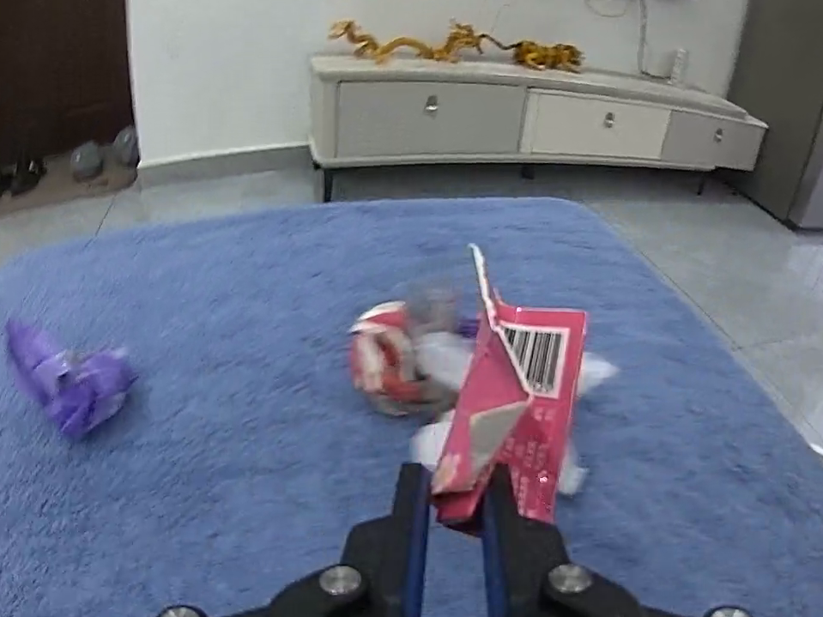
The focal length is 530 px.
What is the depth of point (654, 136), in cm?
173.4
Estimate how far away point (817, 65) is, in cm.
152.7
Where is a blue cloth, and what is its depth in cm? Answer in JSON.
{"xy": [26, 550], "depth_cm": 17.5}
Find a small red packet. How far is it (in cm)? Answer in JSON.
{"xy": [517, 396], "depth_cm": 12.6}
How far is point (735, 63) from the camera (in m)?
1.939
